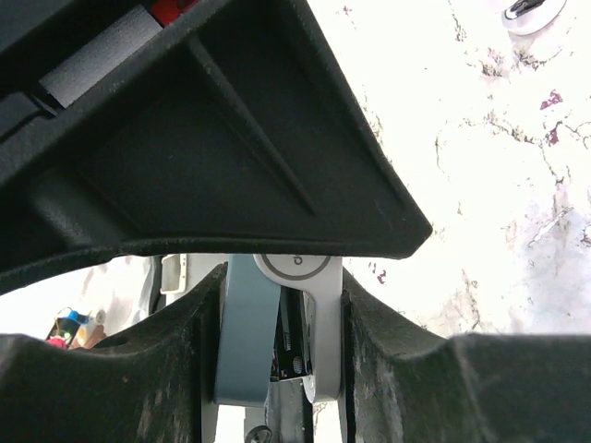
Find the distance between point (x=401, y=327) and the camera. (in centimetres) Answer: Approximately 8.3 cm.
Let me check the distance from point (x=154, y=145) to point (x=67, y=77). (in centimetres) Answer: They're about 2.1 cm apart.
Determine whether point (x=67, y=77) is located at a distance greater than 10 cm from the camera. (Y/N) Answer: N
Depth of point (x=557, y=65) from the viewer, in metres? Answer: Roughly 0.158 m.
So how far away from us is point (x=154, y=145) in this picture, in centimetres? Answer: Estimated at 7.4 cm.
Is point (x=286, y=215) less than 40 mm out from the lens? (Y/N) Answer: N
